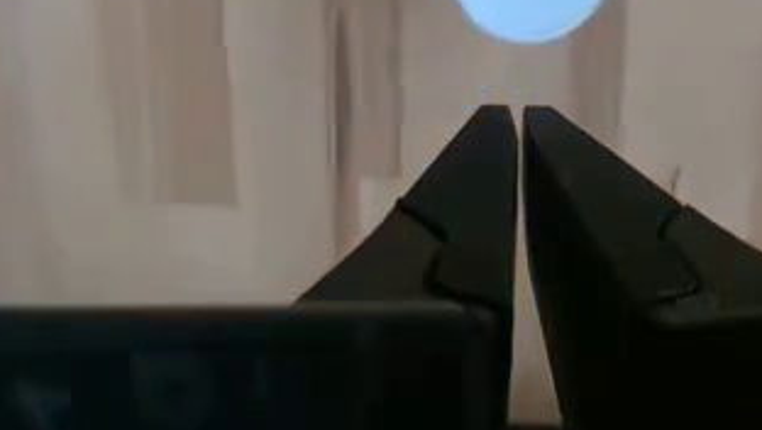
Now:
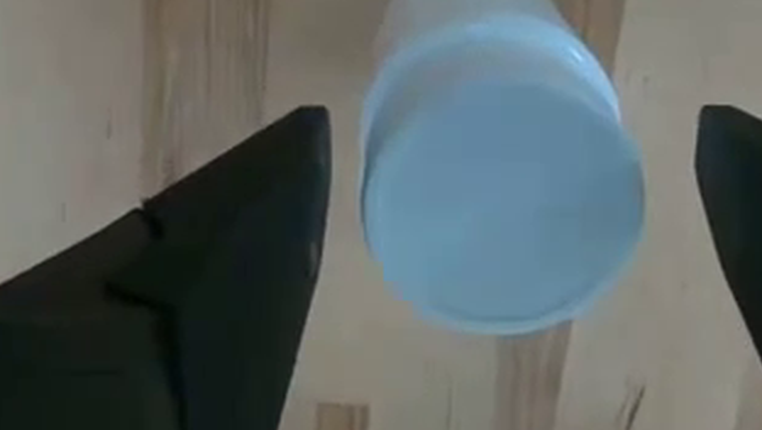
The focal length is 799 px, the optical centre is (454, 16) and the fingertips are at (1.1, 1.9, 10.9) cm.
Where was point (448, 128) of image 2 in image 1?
out of view
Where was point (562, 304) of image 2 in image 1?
[570, 22]
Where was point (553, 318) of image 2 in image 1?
[564, 30]
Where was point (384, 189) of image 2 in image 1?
out of view
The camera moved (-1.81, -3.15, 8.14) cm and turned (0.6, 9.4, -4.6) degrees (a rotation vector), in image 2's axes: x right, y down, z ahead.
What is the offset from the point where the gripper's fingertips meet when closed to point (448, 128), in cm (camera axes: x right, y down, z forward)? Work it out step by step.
Same point in image 1: out of view, so can't triangulate
Estimated depth ≈ 9.3 cm
Right of the camera = (x − centre x) × depth ÷ focal length = (448 − 454) × 9.3 ÷ 799 = -0.1 cm
Down from the camera = (y − centre y) × depth ÷ focal length = (128 − 16) × 9.3 ÷ 799 = 1.3 cm
From the fingertips = (right, down, depth) − fingertips = (-0.1, 1.3, 9.3) − (1.1, 1.9, 10.9) = (-1.2, -0.6, -1.6) cm
Between the fingers? maybe
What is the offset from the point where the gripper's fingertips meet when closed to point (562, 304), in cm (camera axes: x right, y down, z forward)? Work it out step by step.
Same point in image 1: (570, 22)
Lens distortion: small
Corrected for the turn = (570, 22) rotated by (-0.6, -9.4, 4.6) degrees = (437, 34)
Parallax in y = 34 − 304 = -270 px
Pixels from centre = 34 − 16 = 18 px
Depth = (focal length × move down − pixels from centre × move ahead) ÷ parallax = (799 × (-3.15) − 18 × 8.14) ÷ (-270) = (-2516.85 − 146.52) ÷ (-270) = -2663.37 ÷ (-270) = 9.9 cm
Right of the camera = (x − centre x) × depth ÷ focal length = (562 − 454) × 9.9 ÷ 799 = 1.3 cm
Down from the camera = (y − centre y) × depth ÷ focal length = (304 − 16) × 9.9 ÷ 799 = 3.6 cm
From the fingertips = (right, down, depth) − fingertips = (1.3, 3.6, 9.9) − (1.1, 1.9, 10.9) = (0.2, 1.7, -1.0) cm
Between the fingers? maybe
